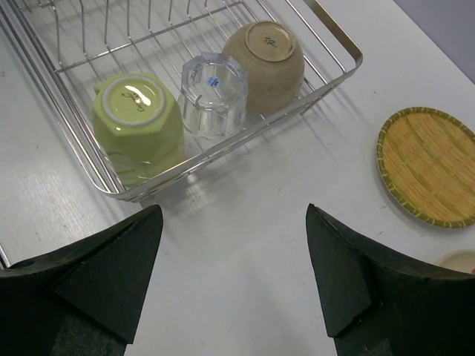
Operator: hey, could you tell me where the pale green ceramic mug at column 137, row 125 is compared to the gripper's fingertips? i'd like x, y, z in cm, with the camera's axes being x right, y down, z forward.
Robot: [-7.6, -5.8, 7.6]
